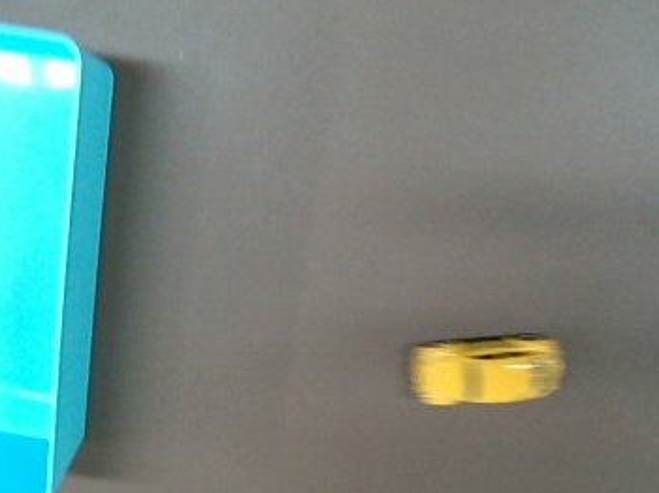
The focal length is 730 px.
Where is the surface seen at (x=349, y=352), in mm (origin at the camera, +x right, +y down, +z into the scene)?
(15, 83, 566)

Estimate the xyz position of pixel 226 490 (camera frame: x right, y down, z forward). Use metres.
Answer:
(-0.085, 0.201, 0.586)

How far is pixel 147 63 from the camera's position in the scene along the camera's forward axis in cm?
52.8

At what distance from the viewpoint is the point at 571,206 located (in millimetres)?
546

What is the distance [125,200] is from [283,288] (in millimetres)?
135

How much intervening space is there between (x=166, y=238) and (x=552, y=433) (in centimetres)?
34.0

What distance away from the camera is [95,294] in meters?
0.556

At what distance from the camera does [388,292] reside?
558 mm

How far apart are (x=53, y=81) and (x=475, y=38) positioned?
30.2cm

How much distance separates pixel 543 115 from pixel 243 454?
0.347 m

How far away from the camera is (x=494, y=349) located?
1.801 ft

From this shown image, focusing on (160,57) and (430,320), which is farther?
(430,320)

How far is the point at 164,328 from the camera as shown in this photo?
56.2cm

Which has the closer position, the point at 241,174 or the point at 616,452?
the point at 241,174

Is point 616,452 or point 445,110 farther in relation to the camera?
point 616,452

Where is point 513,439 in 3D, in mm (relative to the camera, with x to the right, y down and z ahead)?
(147, 155, 579)

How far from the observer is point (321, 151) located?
53.9 centimetres

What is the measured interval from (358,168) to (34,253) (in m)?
0.254

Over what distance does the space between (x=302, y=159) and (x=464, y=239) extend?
0.134 metres

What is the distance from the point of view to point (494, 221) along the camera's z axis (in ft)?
1.798

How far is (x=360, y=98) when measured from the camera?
532 mm
